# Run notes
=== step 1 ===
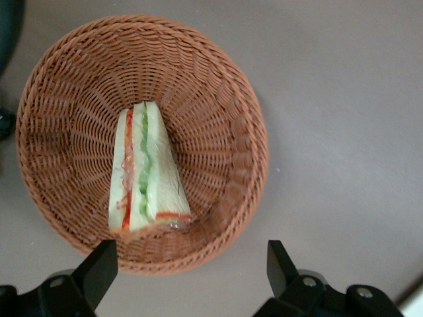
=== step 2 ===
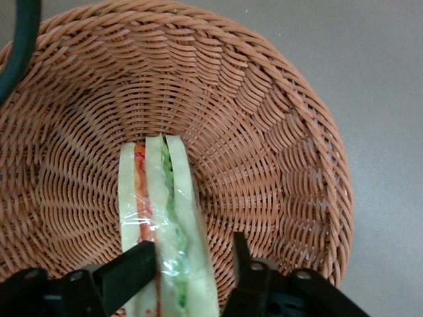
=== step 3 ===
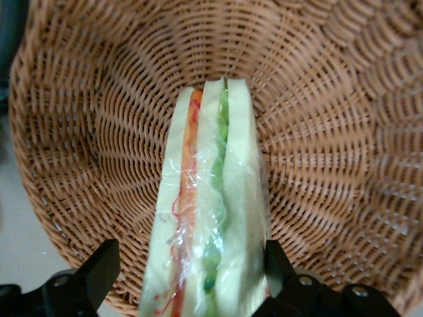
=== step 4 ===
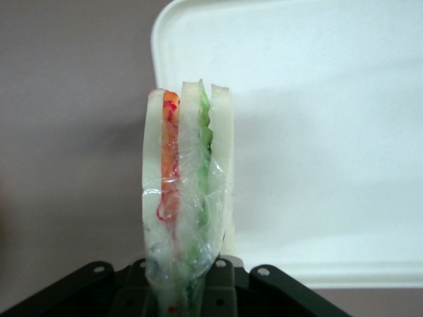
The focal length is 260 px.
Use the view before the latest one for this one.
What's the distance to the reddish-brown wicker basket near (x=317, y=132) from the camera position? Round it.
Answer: About 17 cm.
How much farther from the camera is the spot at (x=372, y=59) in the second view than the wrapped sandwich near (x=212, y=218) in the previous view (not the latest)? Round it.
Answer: 8 cm.
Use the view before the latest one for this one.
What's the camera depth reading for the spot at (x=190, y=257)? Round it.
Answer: About 12 cm.
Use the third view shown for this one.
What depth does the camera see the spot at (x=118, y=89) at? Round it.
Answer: About 20 cm.
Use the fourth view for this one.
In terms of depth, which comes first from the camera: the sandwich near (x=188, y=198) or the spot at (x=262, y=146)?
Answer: The sandwich near (x=188, y=198).
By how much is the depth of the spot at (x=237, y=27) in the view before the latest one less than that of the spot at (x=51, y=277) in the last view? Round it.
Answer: 13 cm.
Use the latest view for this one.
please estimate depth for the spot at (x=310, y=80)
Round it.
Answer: About 21 cm.
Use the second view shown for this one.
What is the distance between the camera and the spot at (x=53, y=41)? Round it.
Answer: About 17 cm.
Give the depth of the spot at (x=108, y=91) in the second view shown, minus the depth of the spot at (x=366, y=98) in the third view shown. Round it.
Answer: 5 cm.
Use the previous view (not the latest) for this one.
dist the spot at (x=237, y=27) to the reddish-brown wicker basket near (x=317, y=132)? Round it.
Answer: About 9 cm.
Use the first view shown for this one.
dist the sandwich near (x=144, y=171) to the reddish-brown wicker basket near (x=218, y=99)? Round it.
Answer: About 12 cm.
